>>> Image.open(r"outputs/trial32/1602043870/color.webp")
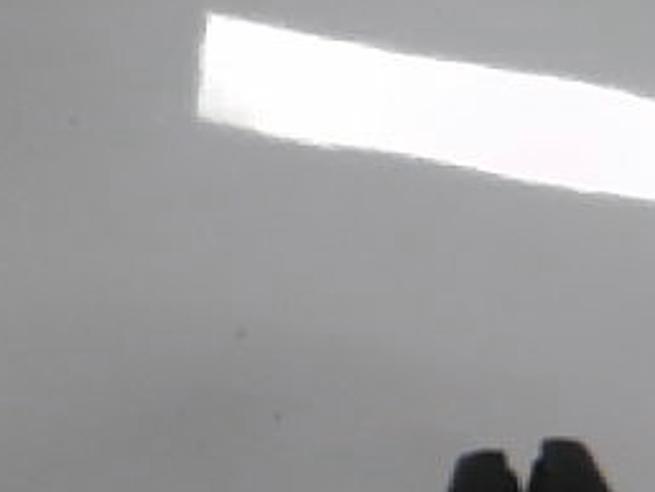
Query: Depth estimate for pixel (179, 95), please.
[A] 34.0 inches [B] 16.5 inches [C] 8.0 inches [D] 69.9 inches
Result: C
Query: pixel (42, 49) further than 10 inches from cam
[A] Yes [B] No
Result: B
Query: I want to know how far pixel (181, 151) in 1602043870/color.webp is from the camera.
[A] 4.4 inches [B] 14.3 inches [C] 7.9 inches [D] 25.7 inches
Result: C
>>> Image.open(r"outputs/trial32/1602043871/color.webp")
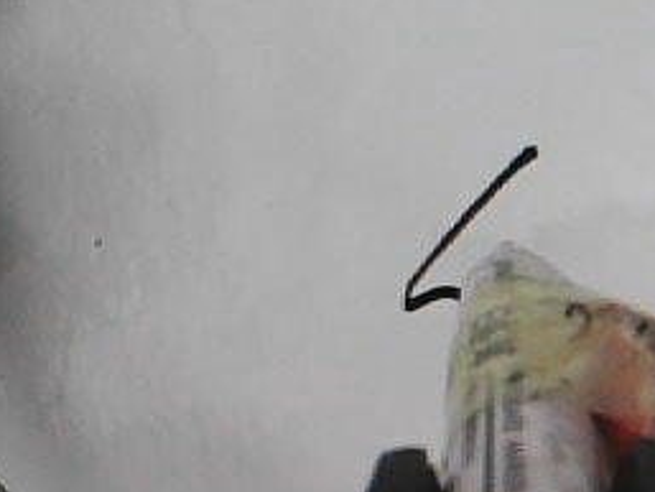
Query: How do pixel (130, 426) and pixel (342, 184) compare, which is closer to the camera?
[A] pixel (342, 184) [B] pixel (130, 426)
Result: A
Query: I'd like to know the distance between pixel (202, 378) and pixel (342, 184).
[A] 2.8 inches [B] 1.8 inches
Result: A
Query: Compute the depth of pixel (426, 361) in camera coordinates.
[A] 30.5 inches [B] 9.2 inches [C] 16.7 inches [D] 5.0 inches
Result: B
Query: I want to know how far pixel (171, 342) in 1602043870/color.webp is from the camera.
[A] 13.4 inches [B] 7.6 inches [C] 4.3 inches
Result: B
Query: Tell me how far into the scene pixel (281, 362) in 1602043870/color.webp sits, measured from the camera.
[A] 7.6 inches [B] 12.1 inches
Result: A
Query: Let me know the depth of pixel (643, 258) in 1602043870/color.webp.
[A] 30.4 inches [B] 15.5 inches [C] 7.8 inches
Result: C
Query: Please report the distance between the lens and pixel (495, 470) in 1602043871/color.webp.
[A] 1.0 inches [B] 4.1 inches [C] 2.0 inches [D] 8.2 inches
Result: B
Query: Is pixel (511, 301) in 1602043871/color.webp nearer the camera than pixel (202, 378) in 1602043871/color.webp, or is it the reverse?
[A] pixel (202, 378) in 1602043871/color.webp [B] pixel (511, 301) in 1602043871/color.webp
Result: B
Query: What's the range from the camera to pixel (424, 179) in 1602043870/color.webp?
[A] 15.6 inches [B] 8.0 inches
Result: B
